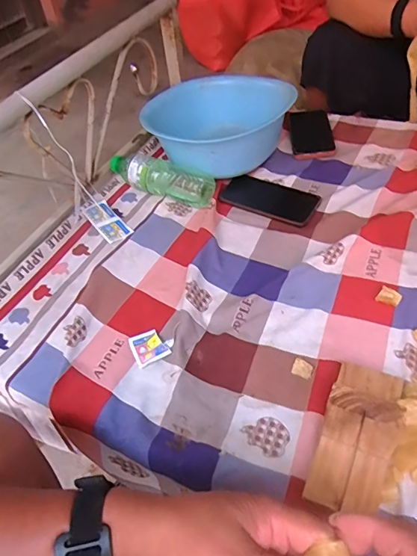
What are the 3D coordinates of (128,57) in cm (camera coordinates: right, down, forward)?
(-15.0, -41.6, 81.7)

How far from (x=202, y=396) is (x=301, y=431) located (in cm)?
11.9

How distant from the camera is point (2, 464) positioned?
1.173 feet

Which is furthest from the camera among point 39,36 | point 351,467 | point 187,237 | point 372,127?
point 39,36

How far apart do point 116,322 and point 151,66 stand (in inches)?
22.32

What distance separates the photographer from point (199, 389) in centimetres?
51.7

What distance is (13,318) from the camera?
2.048 feet

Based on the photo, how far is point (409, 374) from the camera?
1.653 feet

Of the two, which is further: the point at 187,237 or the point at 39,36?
the point at 39,36

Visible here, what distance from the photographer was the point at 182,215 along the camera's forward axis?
0.745 meters

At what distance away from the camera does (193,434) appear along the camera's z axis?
1.590 ft

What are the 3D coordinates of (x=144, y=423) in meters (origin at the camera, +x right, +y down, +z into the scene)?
(-0.073, 0.167, 0.497)

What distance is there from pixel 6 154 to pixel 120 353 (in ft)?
1.158

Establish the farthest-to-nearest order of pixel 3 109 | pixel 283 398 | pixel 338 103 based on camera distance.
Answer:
1. pixel 338 103
2. pixel 3 109
3. pixel 283 398

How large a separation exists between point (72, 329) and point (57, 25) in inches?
92.09

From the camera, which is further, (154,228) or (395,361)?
(154,228)

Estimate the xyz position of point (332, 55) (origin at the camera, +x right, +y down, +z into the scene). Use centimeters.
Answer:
(27.9, -49.8, 97.0)

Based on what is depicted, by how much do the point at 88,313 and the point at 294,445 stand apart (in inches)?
12.78

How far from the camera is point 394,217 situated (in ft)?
2.182

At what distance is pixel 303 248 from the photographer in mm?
665

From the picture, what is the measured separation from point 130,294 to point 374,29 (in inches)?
31.21

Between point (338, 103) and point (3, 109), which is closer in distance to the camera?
point (3, 109)

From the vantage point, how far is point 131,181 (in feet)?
2.544
